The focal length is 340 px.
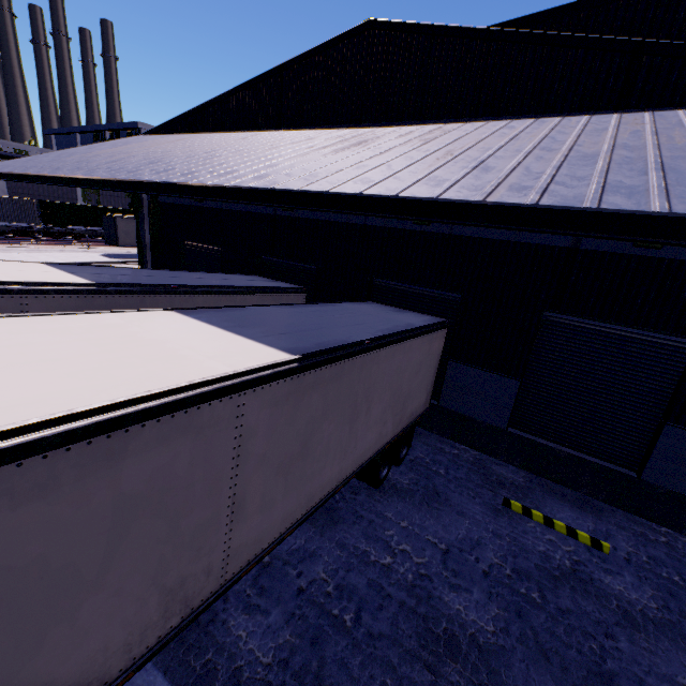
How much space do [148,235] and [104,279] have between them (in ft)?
38.1

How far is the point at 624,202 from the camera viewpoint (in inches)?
118

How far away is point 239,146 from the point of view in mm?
8867

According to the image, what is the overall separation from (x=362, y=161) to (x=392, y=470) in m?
7.43

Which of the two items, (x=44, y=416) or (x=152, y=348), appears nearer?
(x=44, y=416)

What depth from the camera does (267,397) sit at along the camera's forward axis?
381 cm

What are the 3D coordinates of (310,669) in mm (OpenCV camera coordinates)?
(-442, 4416, 4641)

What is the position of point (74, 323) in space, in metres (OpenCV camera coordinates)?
(-3.14, -0.23, 4.01)

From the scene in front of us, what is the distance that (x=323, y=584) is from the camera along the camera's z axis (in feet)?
19.1

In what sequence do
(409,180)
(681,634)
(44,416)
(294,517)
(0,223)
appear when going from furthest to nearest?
(0,223), (681,634), (294,517), (409,180), (44,416)

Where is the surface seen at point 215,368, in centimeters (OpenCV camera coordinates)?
(-125, 25, 338)

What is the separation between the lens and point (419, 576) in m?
6.26

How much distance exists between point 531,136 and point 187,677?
941 centimetres

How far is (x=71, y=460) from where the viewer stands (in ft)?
7.44

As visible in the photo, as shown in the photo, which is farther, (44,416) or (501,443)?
(501,443)

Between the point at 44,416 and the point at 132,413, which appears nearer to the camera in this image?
the point at 44,416

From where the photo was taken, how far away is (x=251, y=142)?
9336 mm

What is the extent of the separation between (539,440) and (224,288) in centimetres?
942

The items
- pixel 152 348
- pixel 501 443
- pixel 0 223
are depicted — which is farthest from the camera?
pixel 0 223

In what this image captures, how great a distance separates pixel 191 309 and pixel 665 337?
389 inches

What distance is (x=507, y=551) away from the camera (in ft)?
23.4

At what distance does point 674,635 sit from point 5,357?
10.3 meters

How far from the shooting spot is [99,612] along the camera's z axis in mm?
2750
